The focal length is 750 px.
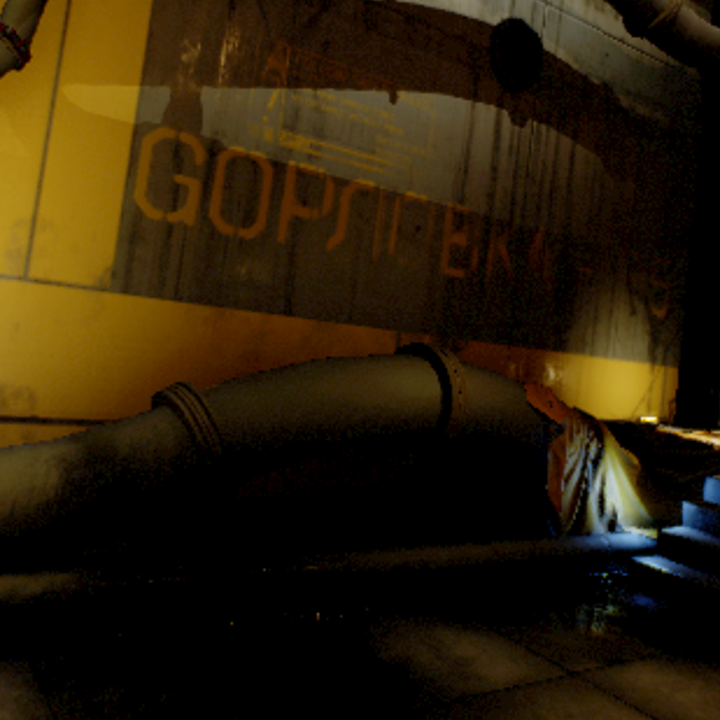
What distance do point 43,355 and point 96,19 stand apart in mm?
2690

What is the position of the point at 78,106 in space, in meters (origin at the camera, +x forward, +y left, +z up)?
(5.55, 2.23, 2.02)

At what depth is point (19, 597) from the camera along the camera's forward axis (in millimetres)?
4163

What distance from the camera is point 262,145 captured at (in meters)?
6.54

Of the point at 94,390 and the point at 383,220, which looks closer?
the point at 94,390

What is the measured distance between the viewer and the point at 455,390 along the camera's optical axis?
21.0 feet

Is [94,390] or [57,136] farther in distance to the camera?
[94,390]

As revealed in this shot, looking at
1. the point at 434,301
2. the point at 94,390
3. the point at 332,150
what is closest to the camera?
the point at 94,390

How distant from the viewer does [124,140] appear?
19.0ft

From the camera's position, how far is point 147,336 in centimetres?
613

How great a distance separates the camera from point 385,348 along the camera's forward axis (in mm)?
7631

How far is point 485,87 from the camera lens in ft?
26.5

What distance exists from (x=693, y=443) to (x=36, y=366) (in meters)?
6.87

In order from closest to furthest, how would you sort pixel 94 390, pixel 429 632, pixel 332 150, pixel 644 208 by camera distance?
pixel 429 632, pixel 94 390, pixel 332 150, pixel 644 208

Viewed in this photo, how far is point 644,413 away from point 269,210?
6210mm

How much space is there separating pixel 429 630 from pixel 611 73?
731cm

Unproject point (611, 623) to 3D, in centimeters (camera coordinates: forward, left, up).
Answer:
(597, -185, -190)

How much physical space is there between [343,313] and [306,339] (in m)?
0.49

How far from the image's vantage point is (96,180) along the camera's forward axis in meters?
5.71

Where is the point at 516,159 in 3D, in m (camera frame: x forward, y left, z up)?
(8.46, -1.78, 2.34)

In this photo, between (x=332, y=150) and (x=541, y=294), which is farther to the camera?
(x=541, y=294)

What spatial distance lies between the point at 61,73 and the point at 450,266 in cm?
436

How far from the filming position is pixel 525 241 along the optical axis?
8.67 m
